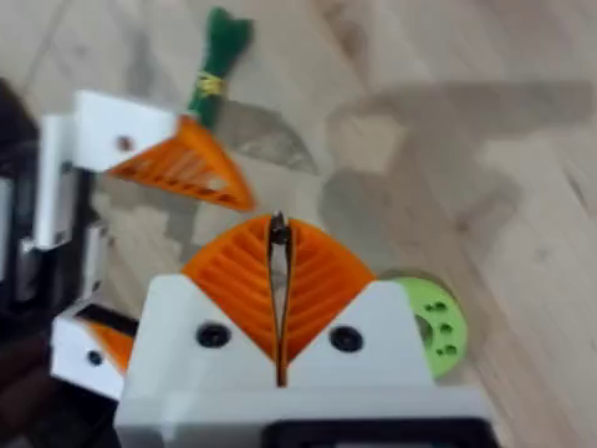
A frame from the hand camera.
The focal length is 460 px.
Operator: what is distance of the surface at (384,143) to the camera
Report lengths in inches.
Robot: 15.0 inches
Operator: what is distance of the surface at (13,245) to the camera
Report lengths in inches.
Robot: 9.0 inches
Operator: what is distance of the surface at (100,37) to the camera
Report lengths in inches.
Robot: 16.1 inches
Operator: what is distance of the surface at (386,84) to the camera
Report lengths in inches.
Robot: 14.6 inches
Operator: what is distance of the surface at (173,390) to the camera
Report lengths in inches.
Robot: 4.0 inches
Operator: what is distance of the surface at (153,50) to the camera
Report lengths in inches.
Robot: 15.8 inches
